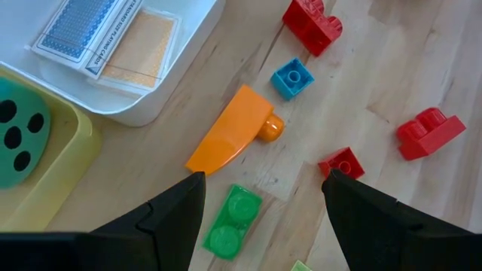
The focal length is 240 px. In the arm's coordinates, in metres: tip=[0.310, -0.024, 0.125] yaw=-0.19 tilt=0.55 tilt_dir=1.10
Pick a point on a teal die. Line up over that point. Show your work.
Teal die: at (24, 109)
Spot straight below the gripper: (230, 181)
Offset right in the image ≈ -0.165 m
Offset up in the image ≈ 0.055 m
Image right, in the arm's axes = (cos(yaw), sin(yaw)) = (cos(-0.19), sin(-0.19)) = (0.982, -0.189)
Image up, in the arm's axes = (-sin(yaw), cos(yaw)) = (0.189, 0.982)
Move = offset right · image right + offset up · image up = -0.165 · (0.982, -0.189) + 0.055 · (0.189, 0.982) = (-0.152, 0.085) m
Target = tip + move = (0.310, -0.024) + (-0.152, 0.085) = (0.158, 0.061) m
Length of the move = √((-0.152)² + 0.085²) = 0.174 m
Lined up already (within 0.02 m)? 0.174 ≥ 0.02, so no
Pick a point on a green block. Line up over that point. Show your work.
Green block: at (242, 205)
Spot straight below the gripper: (230, 181)
Offset right in the image ≈ 0.006 m
Offset up in the image ≈ -0.020 m
Image right, in the arm's axes = (cos(yaw), sin(yaw)) = (cos(-0.19), sin(-0.19)) = (0.982, -0.189)
Image up, in the arm's axes = (-sin(yaw), cos(yaw)) = (0.189, 0.982)
Move = offset right · image right + offset up · image up = 0.006 · (0.982, -0.189) + (-0.020) · (0.189, 0.982) = (0.002, -0.021) m
Target = tip + move = (0.310, -0.024) + (0.002, -0.021) = (0.312, -0.045) m
Length of the move = √(0.002² + (-0.021)²) = 0.021 m
Lined up already (within 0.02 m)? 0.021 ≥ 0.02, so no
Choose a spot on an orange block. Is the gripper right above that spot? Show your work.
Orange block: at (246, 121)
Spot straight below the gripper: (230, 181)
Offset right in the image ≈ 0.011 m
Offset up in the image ≈ 0.055 m
Image right, in the arm's axes = (cos(yaw), sin(yaw)) = (cos(-0.19), sin(-0.19)) = (0.982, -0.189)
Image up, in the arm's axes = (-sin(yaw), cos(yaw)) = (0.189, 0.982)
Move = offset right · image right + offset up · image up = 0.011 · (0.982, -0.189) + 0.055 · (0.189, 0.982) = (0.021, 0.052) m
Target = tip + move = (0.310, -0.024) + (0.021, 0.052) = (0.331, 0.028) m
Length of the move = √(0.021² + 0.052²) = 0.056 m
Lined up (within 0.02 m)? 0.056 ≥ 0.02, so no
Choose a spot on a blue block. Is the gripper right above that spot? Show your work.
Blue block: at (291, 78)
Spot straight below the gripper: (230, 181)
Offset right in the image ≈ 0.064 m
Offset up in the image ≈ 0.109 m
Image right, in the arm's axes = (cos(yaw), sin(yaw)) = (cos(-0.19), sin(-0.19)) = (0.982, -0.189)
Image up, in the arm's axes = (-sin(yaw), cos(yaw)) = (0.189, 0.982)
Move = offset right · image right + offset up · image up = 0.064 · (0.982, -0.189) + 0.109 · (0.189, 0.982) = (0.083, 0.095) m
Target = tip + move = (0.310, -0.024) + (0.083, 0.095) = (0.393, 0.071) m
Length of the move = √(0.083² + 0.095²) = 0.126 m
Lined up (within 0.02 m)? 0.126 ≥ 0.02, so no
